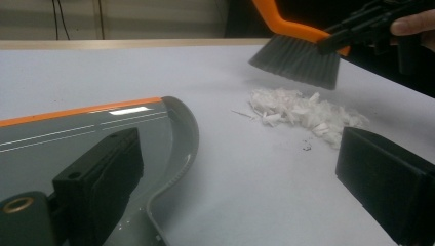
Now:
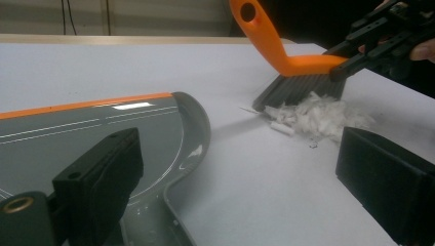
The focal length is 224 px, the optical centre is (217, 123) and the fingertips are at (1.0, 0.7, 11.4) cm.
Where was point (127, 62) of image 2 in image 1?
[118, 66]
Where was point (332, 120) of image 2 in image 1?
[325, 120]
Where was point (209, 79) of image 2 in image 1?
[201, 82]
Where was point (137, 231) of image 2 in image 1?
out of view
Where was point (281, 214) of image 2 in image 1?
[274, 221]
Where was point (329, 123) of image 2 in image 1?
[322, 124]
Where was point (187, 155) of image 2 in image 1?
[176, 161]
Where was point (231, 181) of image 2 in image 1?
[221, 187]
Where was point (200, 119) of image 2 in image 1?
[189, 123]
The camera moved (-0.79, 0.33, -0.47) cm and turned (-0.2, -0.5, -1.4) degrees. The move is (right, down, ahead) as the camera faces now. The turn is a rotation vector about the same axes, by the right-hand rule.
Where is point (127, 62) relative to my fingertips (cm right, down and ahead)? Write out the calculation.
Match in image 1: (118, 66)
Lens distortion: small
Corrected for the turn = (118, 66) rotated by (0.2, 0.5, 1.4) degrees = (122, 63)
Shift in x = 122 − 127 = -5 px, too small to triangulate
Estimated depth ≈ 32.2 cm
Right of the camera ≈ -13.1 cm
Down from the camera ≈ -8.9 cm
Offset = (right, down, depth) − fingertips = (-13.1, -8.9, 32.2) − (1.0, 0.7, 11.4) = (-14.1, -9.6, 20.8) cm
Between the fingers? no
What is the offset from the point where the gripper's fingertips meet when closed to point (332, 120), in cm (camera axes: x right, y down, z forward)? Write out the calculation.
Match in image 1: (325, 120)
Lens distortion: small
Corrected for the turn = (325, 120) rotated by (0.2, 0.5, 1.4) degrees = (327, 122)
Shift in x = 327 − 332 = -5 px, too small to triangulate
Estimated depth ≈ 29.2 cm
Right of the camera ≈ 15.2 cm
Down from the camera ≈ -0.4 cm
Offset = (right, down, depth) − fingertips = (15.2, -0.4, 29.2) − (1.0, 0.7, 11.4) = (14.2, -1.1, 17.8) cm
Between the fingers? no
